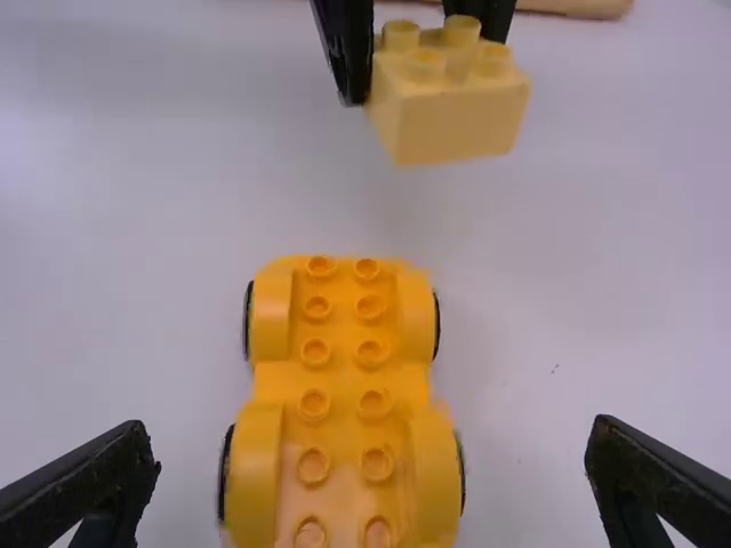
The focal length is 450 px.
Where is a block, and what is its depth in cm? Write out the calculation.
Location: (448, 102)
Opposite edges: (370, 96), (529, 82)
Size in pixels = sqrt((529 - 370)^2 + (96 - 82)^2) = 160 px
Real size ≈ 3.8 cm
Distance = focal length * real size / size in pixels = 450 * 3.8 / 160 = 10.7 cm
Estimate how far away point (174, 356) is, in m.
0.153
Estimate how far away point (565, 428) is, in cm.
15.1
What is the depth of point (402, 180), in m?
0.223
